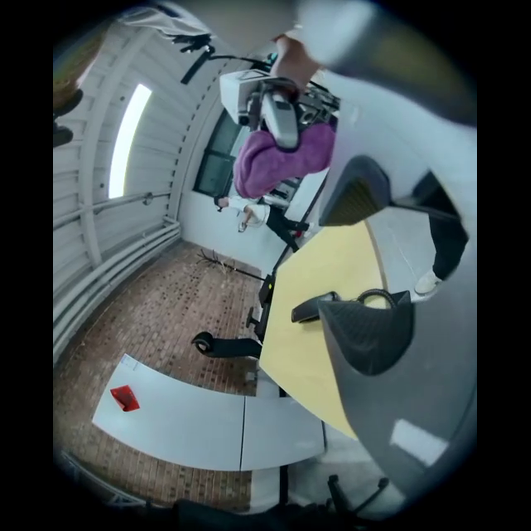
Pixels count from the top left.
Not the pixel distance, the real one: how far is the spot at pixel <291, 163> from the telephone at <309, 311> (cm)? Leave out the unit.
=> 30.1
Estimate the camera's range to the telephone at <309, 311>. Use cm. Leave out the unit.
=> 29.0
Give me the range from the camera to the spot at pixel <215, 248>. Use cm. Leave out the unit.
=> 277.6
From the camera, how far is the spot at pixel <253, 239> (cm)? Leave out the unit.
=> 270.3
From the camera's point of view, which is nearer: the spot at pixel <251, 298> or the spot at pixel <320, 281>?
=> spot at pixel <320, 281>
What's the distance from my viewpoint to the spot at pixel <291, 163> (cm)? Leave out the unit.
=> 12.2
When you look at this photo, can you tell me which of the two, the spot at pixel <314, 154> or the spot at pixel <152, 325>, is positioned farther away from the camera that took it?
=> spot at pixel <152, 325>
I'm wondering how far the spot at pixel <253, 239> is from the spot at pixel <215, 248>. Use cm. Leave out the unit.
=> 90.9
